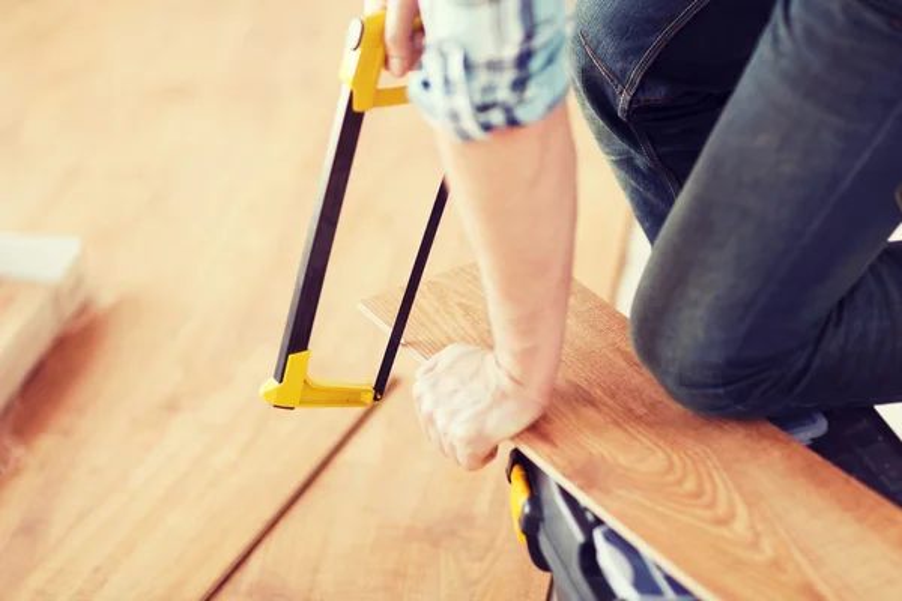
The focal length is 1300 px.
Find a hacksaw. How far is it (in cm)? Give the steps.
Pixel: (326, 224)
Endpoints: (317, 404), (378, 14)
Apparent size = √((378 − 317)² + (404 − 14)²) = 395 px
Real size ≈ 36.0 cm
Distance = focal length × real size ÷ apparent size = 1300 × 36.0 ÷ 395 = 118.5 cm
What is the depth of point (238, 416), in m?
1.727
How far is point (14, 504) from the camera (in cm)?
159.3
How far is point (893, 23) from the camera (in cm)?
101.6
